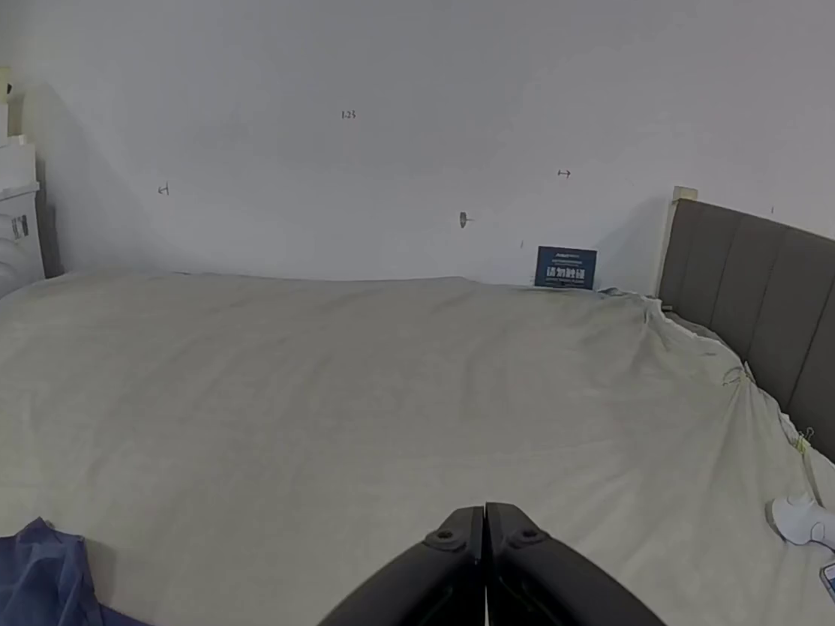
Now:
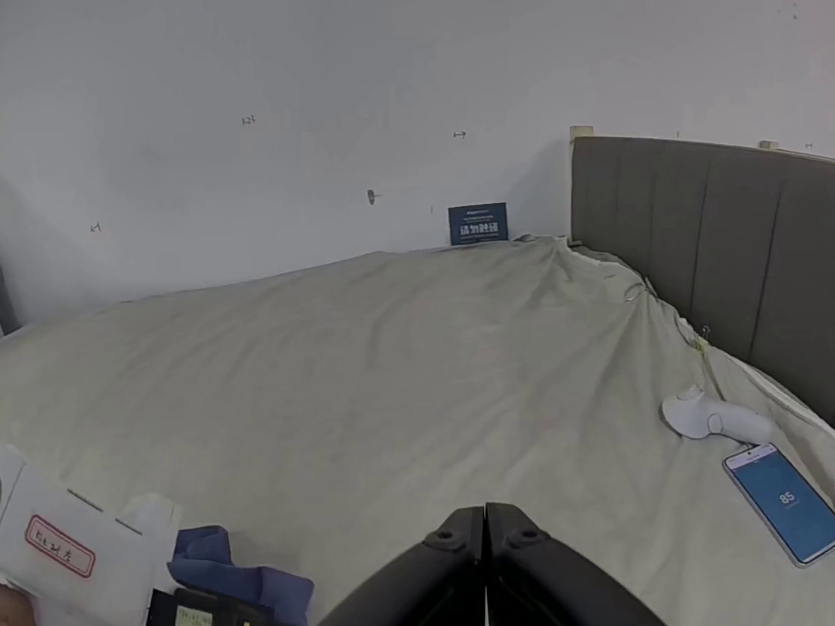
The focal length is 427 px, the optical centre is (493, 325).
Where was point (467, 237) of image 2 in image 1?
[552, 279]
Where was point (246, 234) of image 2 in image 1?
[323, 231]
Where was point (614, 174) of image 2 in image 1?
[724, 248]
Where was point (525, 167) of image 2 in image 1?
[622, 219]
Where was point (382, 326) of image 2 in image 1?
[475, 367]
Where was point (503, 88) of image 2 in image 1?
[615, 135]
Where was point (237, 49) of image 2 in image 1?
[348, 39]
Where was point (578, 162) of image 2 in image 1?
[679, 225]
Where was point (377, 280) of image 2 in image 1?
[462, 311]
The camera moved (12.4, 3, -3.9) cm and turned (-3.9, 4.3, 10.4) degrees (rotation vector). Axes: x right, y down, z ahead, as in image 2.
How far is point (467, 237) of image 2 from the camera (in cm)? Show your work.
In image 1: (552, 279)
Lens distortion: small
Without the rotation = (552, 279) rotated by (3.9, -4.3, -10.4) degrees = (508, 243)
Parallax in x = 508 - 467 = 41 px
Pixels from centre = 508 - 493 = 15 px
Depth = (focal length * move right - pixels from centre * move ahead) / parallax = (427 * 12.4 - 15 * (-3.9)) / 41 = (5294.8 - (-58.5)) / 41 = 5353.3 / 41 = 130.6 cm
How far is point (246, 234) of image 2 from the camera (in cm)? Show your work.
In image 1: (323, 231)
Lens distortion: too large to triangulate
Depth ≈ 113.0 cm
